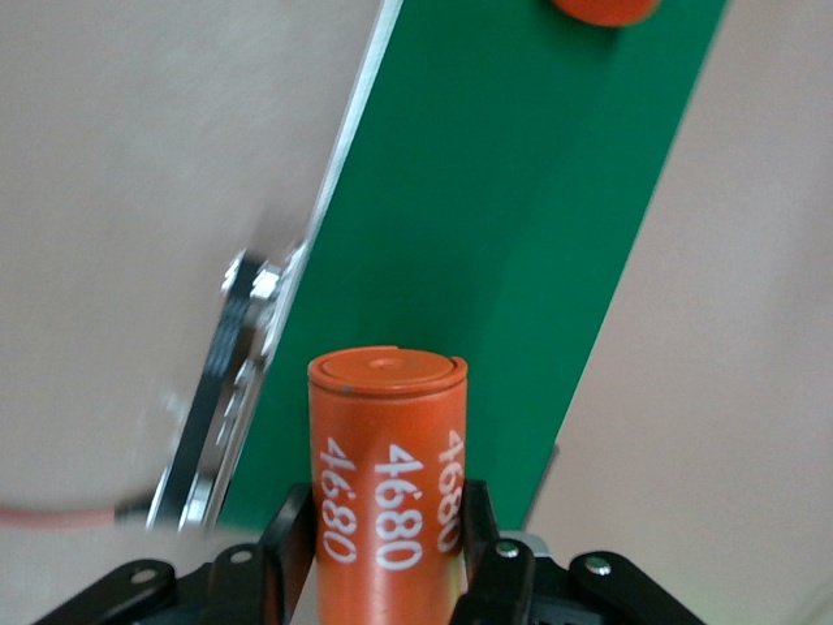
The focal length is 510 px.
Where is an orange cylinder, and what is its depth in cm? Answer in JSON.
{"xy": [385, 404], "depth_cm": 12.7}
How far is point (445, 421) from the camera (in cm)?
13.4
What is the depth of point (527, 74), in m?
0.222
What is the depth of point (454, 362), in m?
0.156
